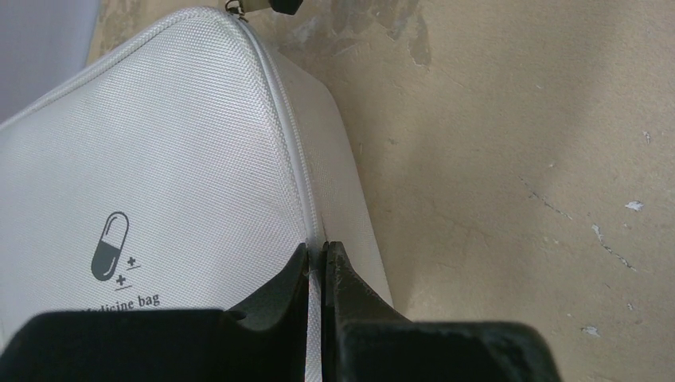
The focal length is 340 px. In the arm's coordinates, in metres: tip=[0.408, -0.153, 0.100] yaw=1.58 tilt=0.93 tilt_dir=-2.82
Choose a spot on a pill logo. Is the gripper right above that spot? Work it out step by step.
Pill logo: pixel (113, 235)
Spot straight below the gripper: (362, 241)
Offset right in the image ~ -0.130 m
Offset up in the image ~ 0.002 m
Image right, in the arm's axes = (cos(yaw), sin(yaw)) = (cos(1.58), sin(1.58)) = (-0.009, 1.000)
Image up, in the arm's axes = (-sin(yaw), cos(yaw)) = (-1.000, -0.009)
Move = offset right * image right + offset up * image up = -0.130 * (-0.009, 1.000) + 0.002 * (-1.000, -0.009) = (-0.001, -0.130) m
New position = tip + move = (0.408, -0.153) + (-0.001, -0.130) = (0.407, -0.283) m
Length of the move = sqrt((-0.001)**2 + (-0.130)**2) = 0.130 m
Lined up (within 0.02 m)? 0.130 >= 0.02, so no
